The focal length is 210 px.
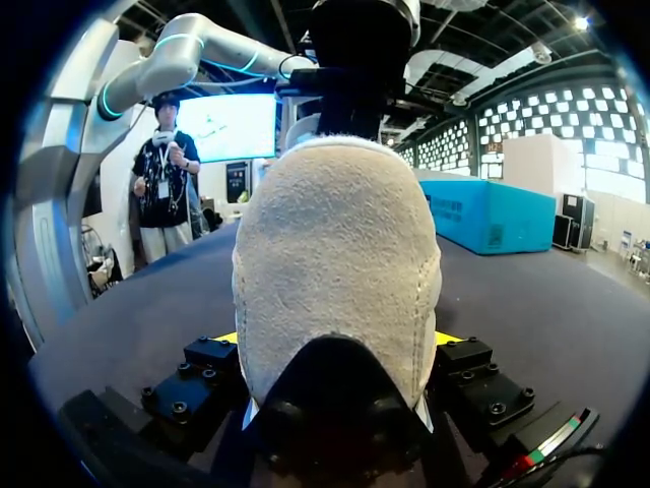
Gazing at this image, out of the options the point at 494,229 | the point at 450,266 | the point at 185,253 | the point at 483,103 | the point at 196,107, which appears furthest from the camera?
the point at 483,103

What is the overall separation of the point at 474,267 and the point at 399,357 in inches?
11.92

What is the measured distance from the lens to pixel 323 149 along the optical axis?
0.059m

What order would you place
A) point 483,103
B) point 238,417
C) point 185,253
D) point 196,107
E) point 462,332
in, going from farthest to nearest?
point 483,103 → point 196,107 → point 185,253 → point 462,332 → point 238,417

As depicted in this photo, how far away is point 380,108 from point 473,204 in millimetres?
325

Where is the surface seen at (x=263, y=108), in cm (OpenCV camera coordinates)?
(-68.6, -128.4, 154.4)

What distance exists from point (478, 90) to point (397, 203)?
22.702 ft

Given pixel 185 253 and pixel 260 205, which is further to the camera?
pixel 185 253

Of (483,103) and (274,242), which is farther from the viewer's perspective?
(483,103)

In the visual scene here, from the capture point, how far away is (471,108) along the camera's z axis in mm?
4572

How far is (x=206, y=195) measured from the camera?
337.5 centimetres

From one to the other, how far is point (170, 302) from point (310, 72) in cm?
27.0

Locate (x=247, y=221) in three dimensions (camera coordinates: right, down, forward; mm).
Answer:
(-29, -9, 64)

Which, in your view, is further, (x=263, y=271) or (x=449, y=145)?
(x=449, y=145)

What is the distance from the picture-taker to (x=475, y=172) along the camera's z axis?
17.001 feet

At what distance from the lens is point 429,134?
5.900 metres

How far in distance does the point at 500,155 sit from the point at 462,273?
6.324 metres

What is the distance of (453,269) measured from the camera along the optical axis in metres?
0.286

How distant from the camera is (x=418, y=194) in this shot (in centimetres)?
6.4

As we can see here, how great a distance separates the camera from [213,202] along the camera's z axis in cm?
327.3

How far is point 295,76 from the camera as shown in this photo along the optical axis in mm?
124

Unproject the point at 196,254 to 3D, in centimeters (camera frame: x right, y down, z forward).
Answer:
(-28.5, 0.9, 35.9)
